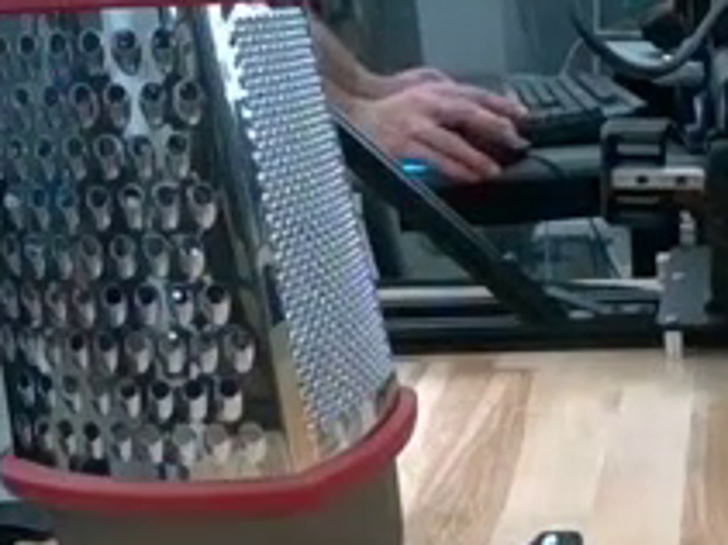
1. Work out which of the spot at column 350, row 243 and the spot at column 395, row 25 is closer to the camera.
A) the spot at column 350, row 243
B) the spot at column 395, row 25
A
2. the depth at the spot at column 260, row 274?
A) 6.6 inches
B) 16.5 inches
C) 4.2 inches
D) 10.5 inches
B
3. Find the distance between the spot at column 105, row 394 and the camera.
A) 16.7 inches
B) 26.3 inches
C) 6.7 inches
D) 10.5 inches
A
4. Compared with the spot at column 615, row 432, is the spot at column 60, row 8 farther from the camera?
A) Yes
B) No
B
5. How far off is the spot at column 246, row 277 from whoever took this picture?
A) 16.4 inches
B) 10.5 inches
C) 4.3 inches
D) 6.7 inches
A
